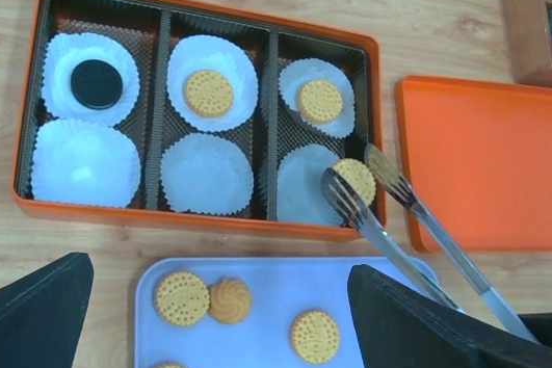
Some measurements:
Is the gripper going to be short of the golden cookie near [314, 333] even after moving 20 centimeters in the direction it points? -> Nope.
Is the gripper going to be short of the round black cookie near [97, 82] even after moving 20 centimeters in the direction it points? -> Yep.
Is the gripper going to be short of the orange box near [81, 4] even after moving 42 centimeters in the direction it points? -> Nope.
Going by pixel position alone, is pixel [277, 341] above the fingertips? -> Nope.
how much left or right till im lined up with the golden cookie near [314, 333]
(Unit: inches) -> Probably 3.4 inches right.
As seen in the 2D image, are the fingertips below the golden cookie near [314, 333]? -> Nope.
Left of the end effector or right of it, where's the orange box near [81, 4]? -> left
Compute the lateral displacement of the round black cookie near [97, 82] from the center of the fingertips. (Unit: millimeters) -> Best guess: 115 millimeters left.
